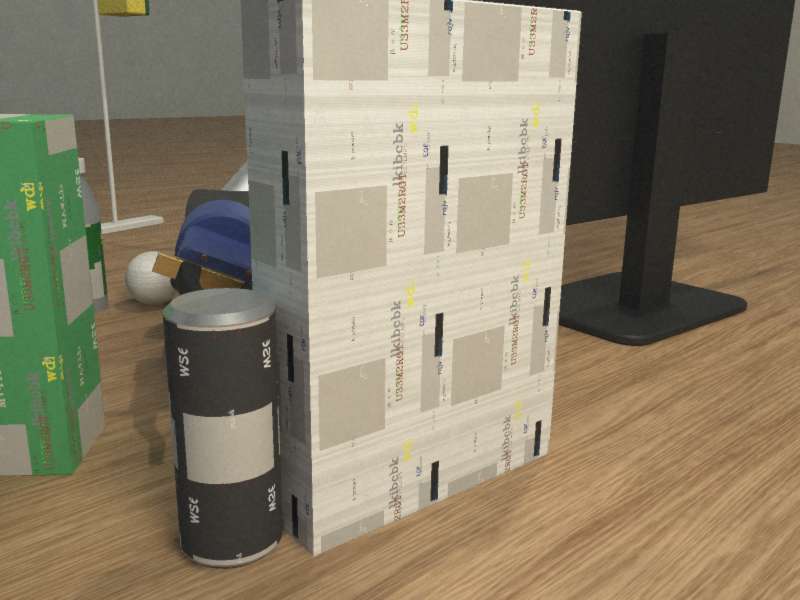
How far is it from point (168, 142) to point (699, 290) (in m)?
2.222

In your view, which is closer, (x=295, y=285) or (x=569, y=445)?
(x=295, y=285)

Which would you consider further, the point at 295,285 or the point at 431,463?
the point at 431,463

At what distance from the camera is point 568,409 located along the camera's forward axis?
0.580 meters

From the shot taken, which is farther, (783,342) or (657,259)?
(657,259)

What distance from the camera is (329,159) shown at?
0.349 metres

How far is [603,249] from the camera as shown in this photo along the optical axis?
44.09 inches

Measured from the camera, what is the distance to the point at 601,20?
696 mm

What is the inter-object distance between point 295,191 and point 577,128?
1.406ft

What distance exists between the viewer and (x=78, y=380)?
48.7cm

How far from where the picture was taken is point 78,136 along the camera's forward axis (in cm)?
288.8

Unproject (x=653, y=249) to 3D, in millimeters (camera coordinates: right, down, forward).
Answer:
(258, -51, 786)

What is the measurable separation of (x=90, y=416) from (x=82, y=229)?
123 mm

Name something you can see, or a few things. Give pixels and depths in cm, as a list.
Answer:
- box (407, 244): 39.0 cm
- can (224, 424): 36.2 cm

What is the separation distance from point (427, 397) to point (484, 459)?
7.1 centimetres

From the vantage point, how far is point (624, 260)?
31.44 inches

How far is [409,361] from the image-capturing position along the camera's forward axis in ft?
1.345

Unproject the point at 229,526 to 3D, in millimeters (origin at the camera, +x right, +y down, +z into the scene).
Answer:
(-83, 111, 378)
